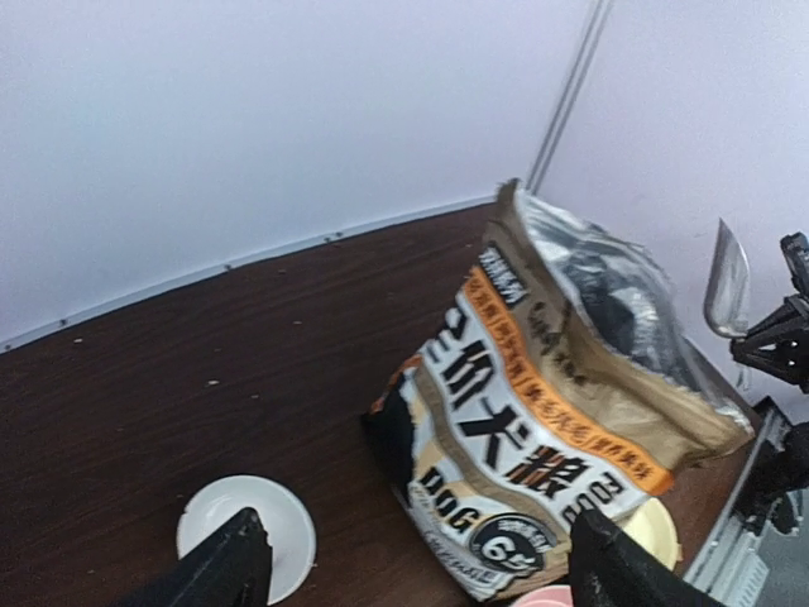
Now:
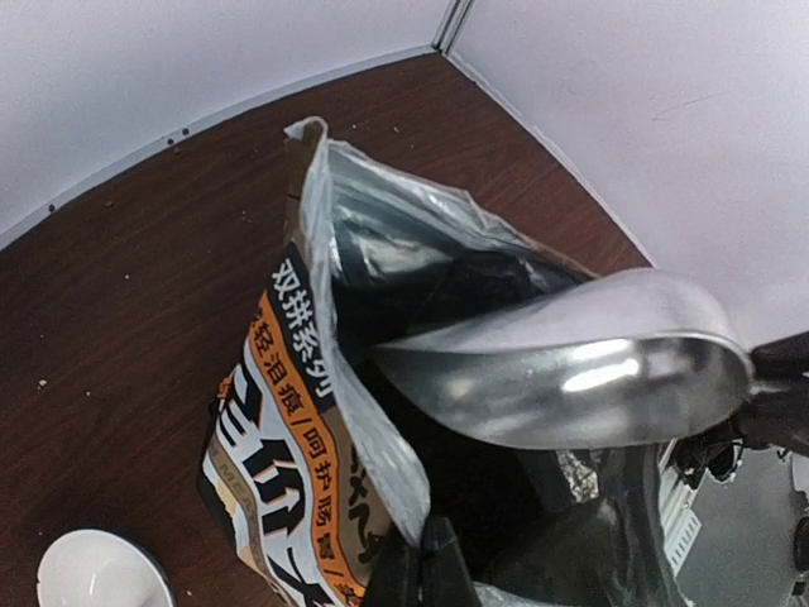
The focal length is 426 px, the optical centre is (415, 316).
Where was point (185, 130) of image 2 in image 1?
[339, 233]
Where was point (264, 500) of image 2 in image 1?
[454, 392]
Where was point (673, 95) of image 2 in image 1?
[709, 213]
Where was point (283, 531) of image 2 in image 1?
[475, 395]
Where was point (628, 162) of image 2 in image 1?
[681, 275]
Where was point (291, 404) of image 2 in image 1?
[489, 313]
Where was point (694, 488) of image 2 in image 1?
[758, 536]
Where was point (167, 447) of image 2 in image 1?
[319, 444]
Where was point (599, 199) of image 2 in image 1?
hidden
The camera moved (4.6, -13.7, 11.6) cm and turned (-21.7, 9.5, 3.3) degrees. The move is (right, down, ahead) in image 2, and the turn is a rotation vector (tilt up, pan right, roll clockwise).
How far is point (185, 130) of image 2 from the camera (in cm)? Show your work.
Match in image 1: (339, 233)
Lens distortion: too large to triangulate
Depth ≈ 45.8 cm
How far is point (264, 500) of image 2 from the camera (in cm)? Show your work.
Match in image 1: (454, 392)
Lens distortion: too large to triangulate
Depth ≈ 16.2 cm
